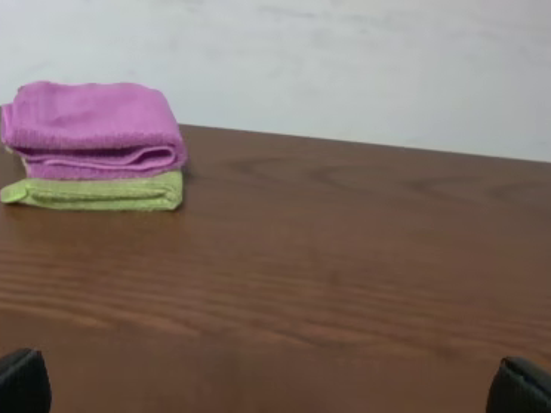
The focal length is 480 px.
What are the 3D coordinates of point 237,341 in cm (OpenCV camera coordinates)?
(-2.5, 9.1, 32.3)

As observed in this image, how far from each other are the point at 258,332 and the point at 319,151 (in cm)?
31.0

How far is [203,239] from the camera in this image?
41.7 cm

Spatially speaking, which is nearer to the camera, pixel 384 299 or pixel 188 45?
pixel 384 299

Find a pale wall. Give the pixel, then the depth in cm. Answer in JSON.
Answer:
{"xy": [382, 30], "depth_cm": 57.8}

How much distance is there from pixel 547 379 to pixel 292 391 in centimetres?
23.1

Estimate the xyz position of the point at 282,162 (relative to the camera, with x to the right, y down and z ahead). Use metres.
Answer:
(0.007, -0.051, 0.557)

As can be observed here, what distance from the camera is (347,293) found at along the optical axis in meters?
0.376

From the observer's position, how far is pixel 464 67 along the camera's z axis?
60.1cm

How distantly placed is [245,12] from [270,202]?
0.242 m

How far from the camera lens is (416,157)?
2.003 feet

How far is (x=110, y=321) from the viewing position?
32.4 centimetres

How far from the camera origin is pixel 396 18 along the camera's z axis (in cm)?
57.1

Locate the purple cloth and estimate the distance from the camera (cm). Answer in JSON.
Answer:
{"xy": [92, 128], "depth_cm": 43.0}

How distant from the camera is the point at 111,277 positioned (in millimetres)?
362

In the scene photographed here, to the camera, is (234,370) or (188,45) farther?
(188,45)

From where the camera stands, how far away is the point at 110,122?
44.0cm

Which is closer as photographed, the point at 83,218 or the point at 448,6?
the point at 83,218

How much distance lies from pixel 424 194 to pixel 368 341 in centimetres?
23.9
